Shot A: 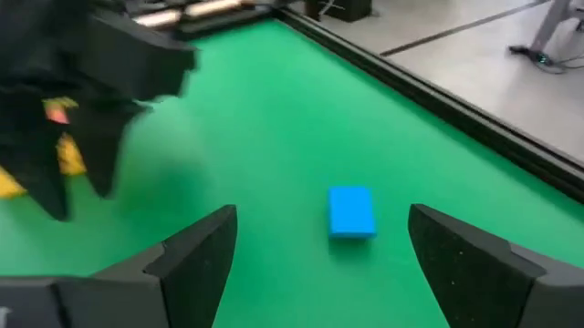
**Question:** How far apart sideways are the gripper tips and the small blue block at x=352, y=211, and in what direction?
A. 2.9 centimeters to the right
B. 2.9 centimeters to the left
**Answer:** A. 2.9 centimeters to the right

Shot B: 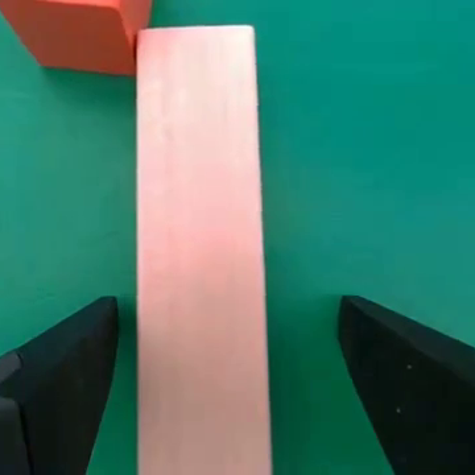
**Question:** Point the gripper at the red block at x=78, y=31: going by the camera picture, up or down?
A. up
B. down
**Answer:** A. up

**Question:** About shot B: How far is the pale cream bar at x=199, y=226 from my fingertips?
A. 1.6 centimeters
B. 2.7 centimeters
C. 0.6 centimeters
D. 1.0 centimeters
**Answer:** B. 2.7 centimeters

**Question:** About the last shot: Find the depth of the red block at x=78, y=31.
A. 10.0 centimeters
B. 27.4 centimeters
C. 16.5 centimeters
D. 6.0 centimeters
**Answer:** A. 10.0 centimeters

